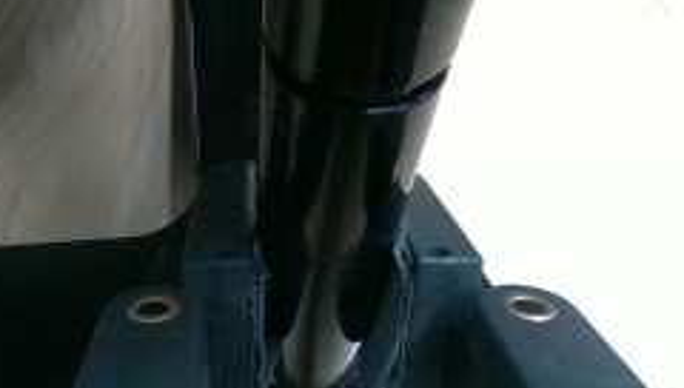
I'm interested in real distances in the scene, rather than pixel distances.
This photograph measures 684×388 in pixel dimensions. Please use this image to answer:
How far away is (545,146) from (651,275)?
38mm

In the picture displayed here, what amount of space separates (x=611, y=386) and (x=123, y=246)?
82 mm

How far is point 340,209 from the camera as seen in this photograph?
0.238 ft

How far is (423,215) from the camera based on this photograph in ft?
0.302

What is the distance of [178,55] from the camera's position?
0.164 m

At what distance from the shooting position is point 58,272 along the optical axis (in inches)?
4.07

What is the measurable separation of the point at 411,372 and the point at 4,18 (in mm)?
150

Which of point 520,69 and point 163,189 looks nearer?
point 163,189

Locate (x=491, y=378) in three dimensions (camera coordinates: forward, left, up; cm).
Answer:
(7.2, -1.7, -2.1)

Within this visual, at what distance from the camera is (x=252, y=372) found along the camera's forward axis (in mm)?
84

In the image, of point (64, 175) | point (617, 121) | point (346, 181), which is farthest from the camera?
point (617, 121)

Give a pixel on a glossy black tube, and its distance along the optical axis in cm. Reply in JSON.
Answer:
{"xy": [332, 172], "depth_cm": 6.9}

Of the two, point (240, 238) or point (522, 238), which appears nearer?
point (240, 238)

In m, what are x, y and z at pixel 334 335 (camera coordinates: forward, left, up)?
(0.087, 0.001, -0.020)

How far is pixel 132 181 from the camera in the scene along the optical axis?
0.138 m

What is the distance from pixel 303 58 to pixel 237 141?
0.233 ft

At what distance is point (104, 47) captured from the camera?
6.39 inches

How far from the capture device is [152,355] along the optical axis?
0.065m
